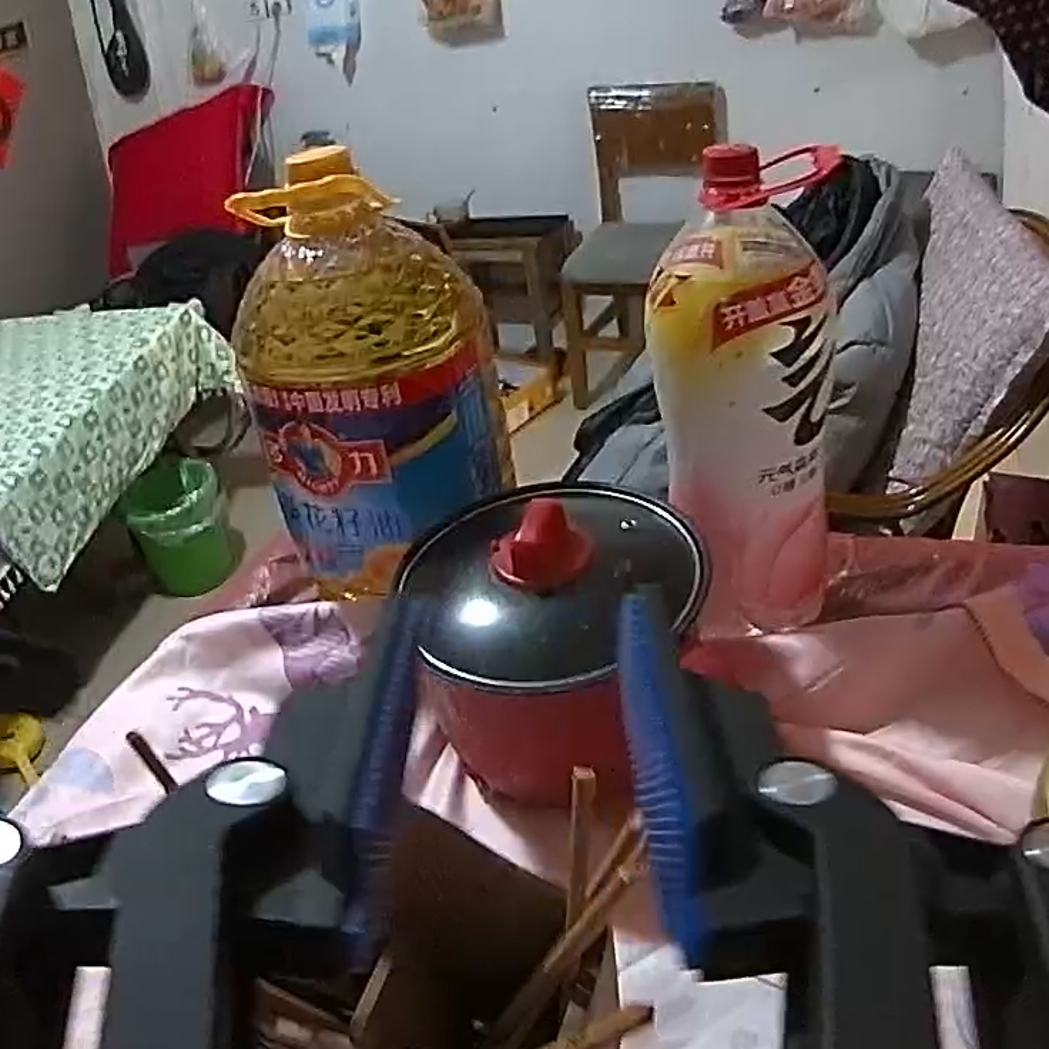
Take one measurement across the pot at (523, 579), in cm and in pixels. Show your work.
Real size ~ 17.9 cm
Edges: (475, 777), (591, 486)
Size in the image = sqrt((591 - 475)**2 + (777 - 486)**2) = 313 px
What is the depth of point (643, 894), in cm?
39.7
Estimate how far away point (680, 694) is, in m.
0.098
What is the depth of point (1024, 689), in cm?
41.9
